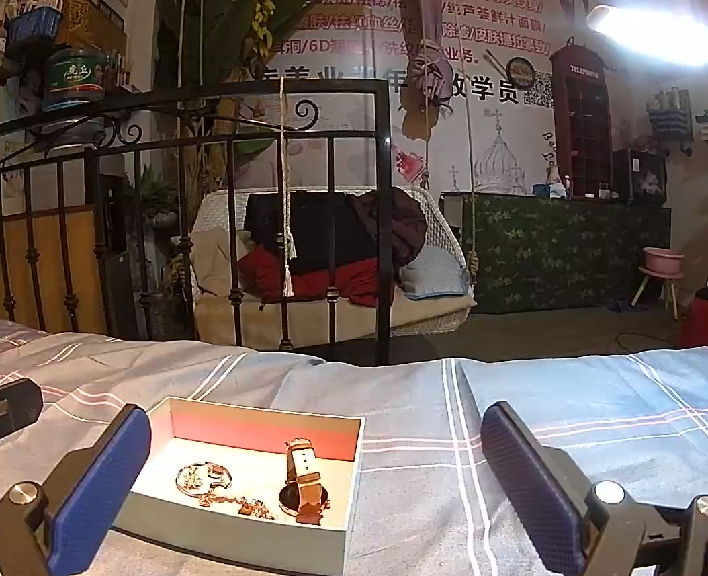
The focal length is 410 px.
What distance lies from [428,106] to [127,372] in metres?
2.54

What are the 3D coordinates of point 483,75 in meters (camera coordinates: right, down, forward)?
(0.957, -1.505, 2.591)

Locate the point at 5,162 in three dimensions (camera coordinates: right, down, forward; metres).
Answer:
(-0.921, -0.339, 0.775)

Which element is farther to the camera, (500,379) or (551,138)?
(551,138)

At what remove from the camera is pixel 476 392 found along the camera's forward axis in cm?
47.6

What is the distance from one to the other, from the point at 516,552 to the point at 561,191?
9.030 ft

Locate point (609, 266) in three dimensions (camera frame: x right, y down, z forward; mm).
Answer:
(1793, -144, 2494)

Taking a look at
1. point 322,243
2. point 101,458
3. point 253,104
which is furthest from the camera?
point 253,104

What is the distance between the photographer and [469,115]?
263.6 cm

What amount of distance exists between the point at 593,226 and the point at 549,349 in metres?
1.13

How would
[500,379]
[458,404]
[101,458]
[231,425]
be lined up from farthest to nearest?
[500,379] → [458,404] → [231,425] → [101,458]

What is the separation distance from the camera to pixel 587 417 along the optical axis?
0.40 m

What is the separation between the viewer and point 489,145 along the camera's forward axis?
2691 millimetres

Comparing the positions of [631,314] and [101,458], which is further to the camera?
[631,314]

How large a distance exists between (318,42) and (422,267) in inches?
71.22

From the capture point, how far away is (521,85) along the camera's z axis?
2.63m

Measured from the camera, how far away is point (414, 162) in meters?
2.64

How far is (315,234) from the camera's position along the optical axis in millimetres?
1660

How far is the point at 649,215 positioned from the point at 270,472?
3259 mm

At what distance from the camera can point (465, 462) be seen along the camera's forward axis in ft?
1.18

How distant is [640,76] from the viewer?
2.52 metres

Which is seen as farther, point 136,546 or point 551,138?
point 551,138

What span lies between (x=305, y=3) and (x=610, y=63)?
253.6cm
